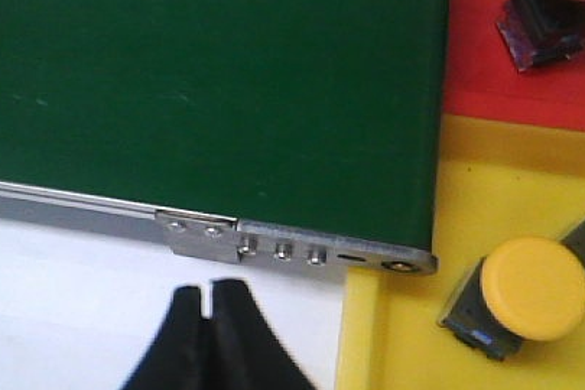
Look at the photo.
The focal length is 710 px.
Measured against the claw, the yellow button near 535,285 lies right.
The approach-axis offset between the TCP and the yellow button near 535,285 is 131mm.
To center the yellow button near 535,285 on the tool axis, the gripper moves 117mm right and 69mm down.
